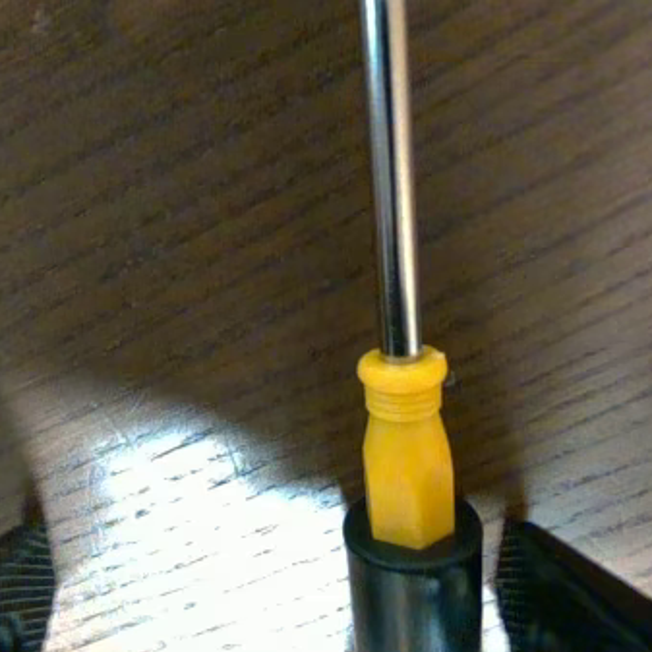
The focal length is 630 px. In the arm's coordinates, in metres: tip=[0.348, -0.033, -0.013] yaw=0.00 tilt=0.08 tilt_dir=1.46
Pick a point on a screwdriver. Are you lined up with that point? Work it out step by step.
Screwdriver: at (413, 525)
Where the gripper would land: (269, 566)
Error right in the image ≈ 0.018 m
Error up in the image ≈ 0.019 m
Image right, in the arm's axes = (cos(yaw), sin(yaw)) = (cos(0.00), sin(0.00)) = (1.000, 0.000)
Image up, in the arm's axes = (-sin(yaw), cos(yaw)) = (0.000, 1.000)
Move = error right × image right + error up × image up = 0.018 × (1.000, 0.000) + 0.019 × (0.000, 1.000) = (0.018, 0.019) m
Target = tip + move = (0.348, -0.033) + (0.018, 0.019) = (0.366, -0.014) m
Length of the move = √(0.018² + 0.019²) = 0.026 m
Lined up (within 0.02 m)? 0.026 ≥ 0.02, so no
